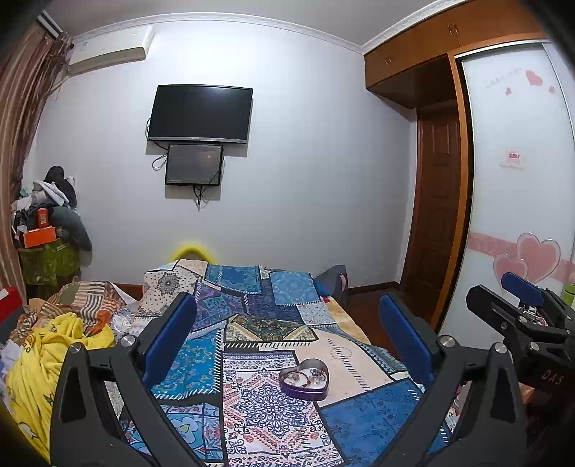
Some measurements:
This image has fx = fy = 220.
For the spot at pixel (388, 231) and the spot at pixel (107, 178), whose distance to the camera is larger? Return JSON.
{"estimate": "spot at pixel (388, 231)"}

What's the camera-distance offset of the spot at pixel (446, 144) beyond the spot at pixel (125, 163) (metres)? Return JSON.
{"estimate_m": 0.3}

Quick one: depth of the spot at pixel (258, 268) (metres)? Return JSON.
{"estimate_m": 1.1}

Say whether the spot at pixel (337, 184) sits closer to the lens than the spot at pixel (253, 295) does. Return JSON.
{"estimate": false}

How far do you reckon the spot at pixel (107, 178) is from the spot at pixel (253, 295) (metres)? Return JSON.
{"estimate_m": 1.4}

